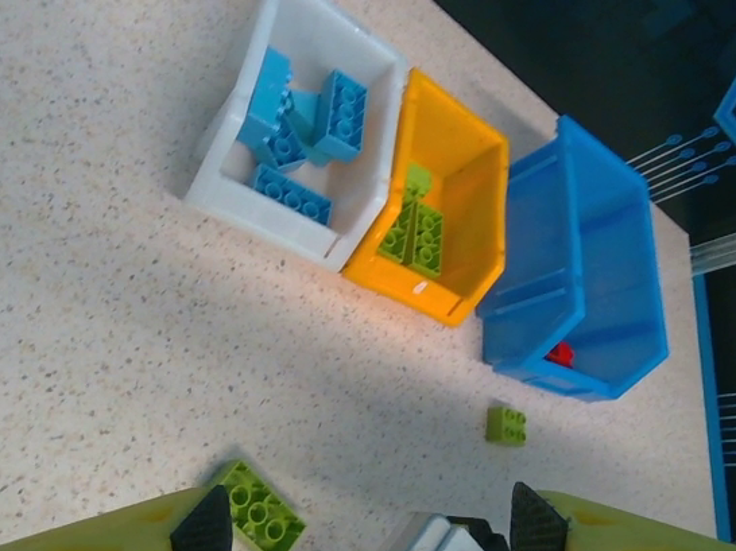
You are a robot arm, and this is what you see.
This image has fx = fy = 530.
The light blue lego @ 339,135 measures 0.037 m across.
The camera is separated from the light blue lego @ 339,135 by 0.388 m.
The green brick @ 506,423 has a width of 0.036 m.
